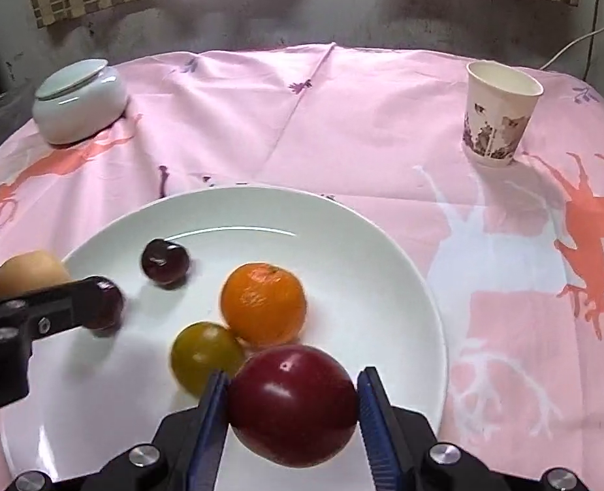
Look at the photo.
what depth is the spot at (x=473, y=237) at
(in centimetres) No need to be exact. The spot at (x=473, y=237) sits about 28 centimetres away.
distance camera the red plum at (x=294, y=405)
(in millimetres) 101 millimetres or so.
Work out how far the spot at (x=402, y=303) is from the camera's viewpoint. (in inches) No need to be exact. Close to 8 inches.
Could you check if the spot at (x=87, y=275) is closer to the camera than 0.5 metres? Yes.
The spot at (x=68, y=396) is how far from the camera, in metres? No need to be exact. Estimated at 0.20 metres.
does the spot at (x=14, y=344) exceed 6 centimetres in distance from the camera Yes.
